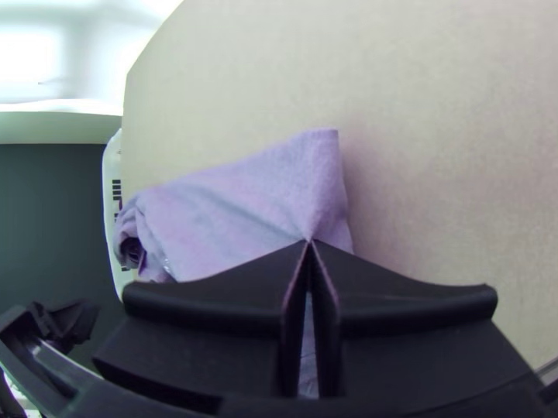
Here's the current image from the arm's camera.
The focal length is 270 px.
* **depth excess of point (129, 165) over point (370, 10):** 37.3 centimetres
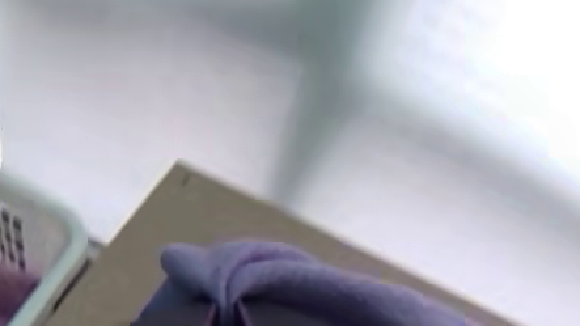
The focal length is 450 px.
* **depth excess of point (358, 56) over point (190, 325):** 37.7 centimetres
